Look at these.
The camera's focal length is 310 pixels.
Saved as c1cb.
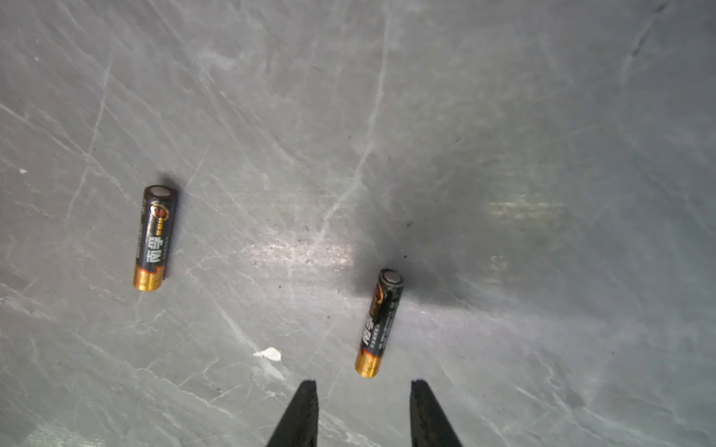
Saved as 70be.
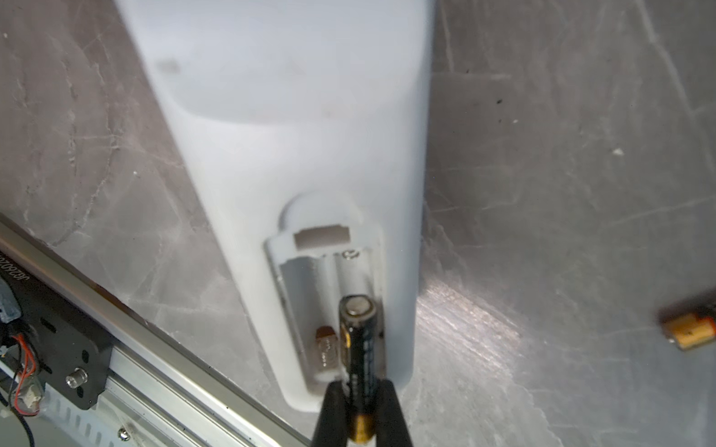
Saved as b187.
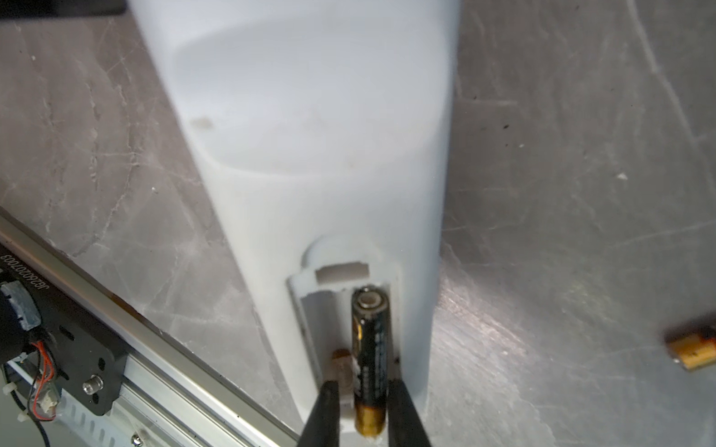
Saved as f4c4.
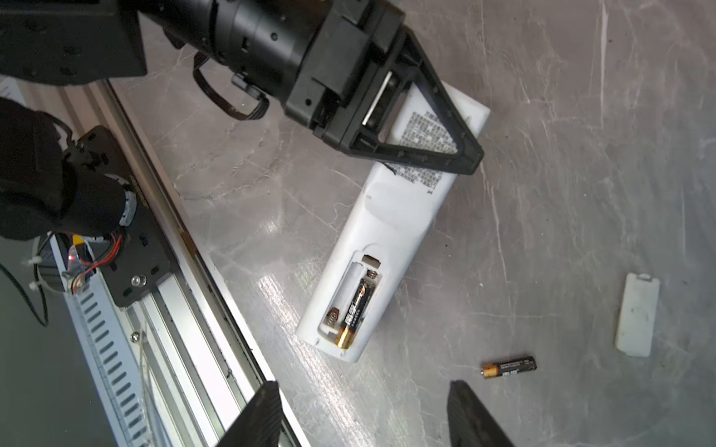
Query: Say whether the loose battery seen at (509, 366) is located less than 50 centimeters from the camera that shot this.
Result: yep
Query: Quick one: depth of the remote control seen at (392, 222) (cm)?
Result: approx. 18.8 centimeters
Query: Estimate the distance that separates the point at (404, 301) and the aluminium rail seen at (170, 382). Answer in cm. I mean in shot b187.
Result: approx. 22.8 centimeters
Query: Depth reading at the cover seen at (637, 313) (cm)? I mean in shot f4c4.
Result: approx. 24.0 centimeters
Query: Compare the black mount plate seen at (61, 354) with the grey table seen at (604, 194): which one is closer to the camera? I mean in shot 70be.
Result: the grey table
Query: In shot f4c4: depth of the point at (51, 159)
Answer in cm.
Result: approx. 25.4 centimeters
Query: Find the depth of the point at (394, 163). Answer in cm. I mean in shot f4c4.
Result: approx. 17.5 centimeters
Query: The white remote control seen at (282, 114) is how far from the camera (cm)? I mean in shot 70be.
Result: approx. 5.2 centimeters
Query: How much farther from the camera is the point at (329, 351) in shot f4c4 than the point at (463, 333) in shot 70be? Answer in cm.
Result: 6.6 centimeters
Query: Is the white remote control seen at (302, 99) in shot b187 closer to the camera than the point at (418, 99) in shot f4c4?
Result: yep
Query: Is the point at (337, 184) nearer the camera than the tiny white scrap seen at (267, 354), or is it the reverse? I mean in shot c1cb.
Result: the point at (337, 184)
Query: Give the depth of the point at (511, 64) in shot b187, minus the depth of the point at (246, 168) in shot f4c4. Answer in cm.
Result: -22.3 centimeters
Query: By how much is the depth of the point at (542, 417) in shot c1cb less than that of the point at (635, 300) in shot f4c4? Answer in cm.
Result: 11.4 centimeters
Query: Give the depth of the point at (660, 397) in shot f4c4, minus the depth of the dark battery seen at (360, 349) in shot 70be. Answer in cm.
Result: 15.4 centimeters
